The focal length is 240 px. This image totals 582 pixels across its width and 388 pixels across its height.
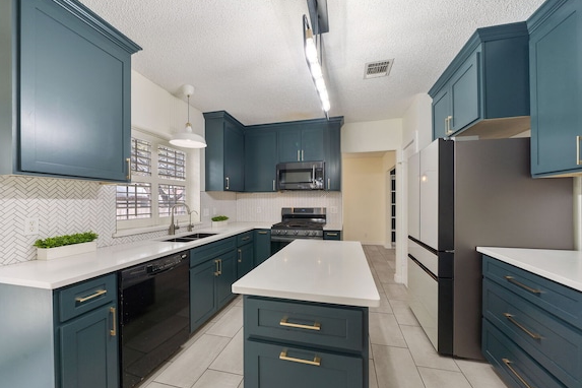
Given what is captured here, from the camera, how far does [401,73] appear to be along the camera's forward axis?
2.52 metres

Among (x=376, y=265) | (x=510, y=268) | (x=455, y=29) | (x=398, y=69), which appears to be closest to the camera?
(x=510, y=268)

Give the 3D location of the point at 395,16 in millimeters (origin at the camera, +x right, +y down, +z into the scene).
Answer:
(736, -1245, 1740)

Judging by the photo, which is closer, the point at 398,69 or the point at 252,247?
the point at 398,69

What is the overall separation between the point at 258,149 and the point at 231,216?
128 centimetres

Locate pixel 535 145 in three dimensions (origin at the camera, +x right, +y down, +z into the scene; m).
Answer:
(1.75, -0.34, 1.73)

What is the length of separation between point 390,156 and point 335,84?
3863 millimetres

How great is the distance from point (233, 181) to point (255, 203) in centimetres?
76

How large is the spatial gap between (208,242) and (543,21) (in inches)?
125

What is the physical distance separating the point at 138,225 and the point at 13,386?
144 cm

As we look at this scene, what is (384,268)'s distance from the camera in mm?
4411

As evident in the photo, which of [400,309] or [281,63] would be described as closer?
[281,63]

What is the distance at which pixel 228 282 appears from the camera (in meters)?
2.84

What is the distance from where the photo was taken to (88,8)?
1613 mm

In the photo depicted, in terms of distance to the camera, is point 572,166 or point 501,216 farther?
point 501,216

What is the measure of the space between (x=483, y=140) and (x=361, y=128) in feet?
7.75

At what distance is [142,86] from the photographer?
8.27ft

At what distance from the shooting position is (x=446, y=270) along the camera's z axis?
6.30 ft

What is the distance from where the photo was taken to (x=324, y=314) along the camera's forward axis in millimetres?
991

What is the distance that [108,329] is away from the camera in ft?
4.63

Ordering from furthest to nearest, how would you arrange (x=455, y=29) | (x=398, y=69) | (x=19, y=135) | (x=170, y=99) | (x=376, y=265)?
(x=376, y=265)
(x=170, y=99)
(x=398, y=69)
(x=455, y=29)
(x=19, y=135)

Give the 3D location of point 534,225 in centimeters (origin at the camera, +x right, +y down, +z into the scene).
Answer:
(180, 24, 177)

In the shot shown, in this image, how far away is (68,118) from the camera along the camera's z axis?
4.95 feet
